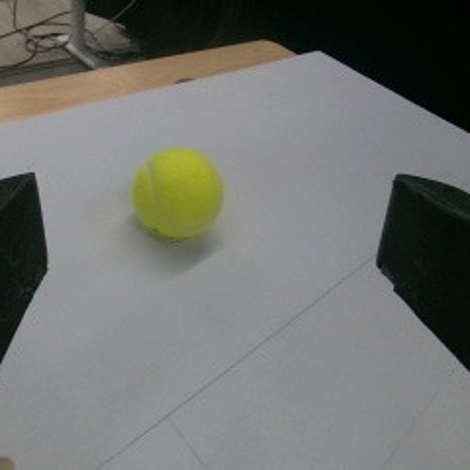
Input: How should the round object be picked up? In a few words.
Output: Grip both sides gently so it doesn't roll
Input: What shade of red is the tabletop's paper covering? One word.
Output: White
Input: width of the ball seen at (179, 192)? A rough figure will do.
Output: 6 cm
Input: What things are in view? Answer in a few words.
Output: Tennis ball, white paper, wooden table, cables, gripper fingers
